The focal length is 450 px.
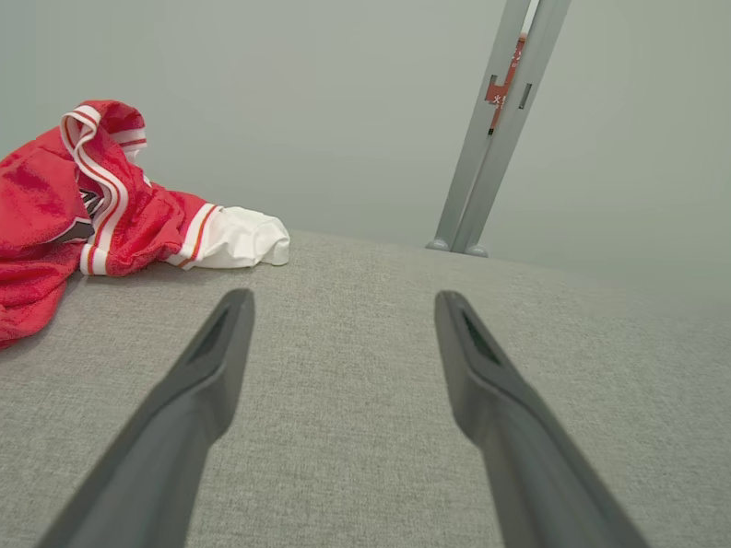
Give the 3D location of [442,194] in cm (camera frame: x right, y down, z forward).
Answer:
(12.0, -12.6, 72.6)

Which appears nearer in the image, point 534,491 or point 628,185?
point 534,491

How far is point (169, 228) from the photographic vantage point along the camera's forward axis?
321 mm

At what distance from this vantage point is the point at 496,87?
64.7 cm

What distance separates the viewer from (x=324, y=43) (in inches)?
23.80

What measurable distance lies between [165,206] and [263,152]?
0.356 meters

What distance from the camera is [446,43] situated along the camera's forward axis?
2.015ft

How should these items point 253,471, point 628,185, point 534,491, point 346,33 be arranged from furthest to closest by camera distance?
point 628,185
point 346,33
point 253,471
point 534,491

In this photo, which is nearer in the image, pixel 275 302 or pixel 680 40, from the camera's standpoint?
pixel 275 302

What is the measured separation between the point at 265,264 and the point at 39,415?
186 mm

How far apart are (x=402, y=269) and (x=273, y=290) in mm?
124

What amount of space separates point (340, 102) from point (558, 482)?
64.6cm

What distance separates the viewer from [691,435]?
28.0 centimetres

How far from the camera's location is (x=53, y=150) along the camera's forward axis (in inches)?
11.54

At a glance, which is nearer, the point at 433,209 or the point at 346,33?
the point at 346,33

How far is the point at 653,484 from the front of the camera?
9.56 inches

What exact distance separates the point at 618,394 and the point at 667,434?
3.4 centimetres

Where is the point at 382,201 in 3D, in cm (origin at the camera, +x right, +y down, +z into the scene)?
(2.6, -11.7, 72.7)

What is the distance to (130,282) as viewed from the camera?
30.0cm

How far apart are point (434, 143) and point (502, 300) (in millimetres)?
376

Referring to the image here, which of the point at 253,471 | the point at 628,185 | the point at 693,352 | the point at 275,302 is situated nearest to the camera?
the point at 253,471

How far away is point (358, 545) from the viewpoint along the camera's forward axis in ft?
0.611

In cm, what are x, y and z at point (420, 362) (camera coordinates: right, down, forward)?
(3.4, 5.6, 28.6)
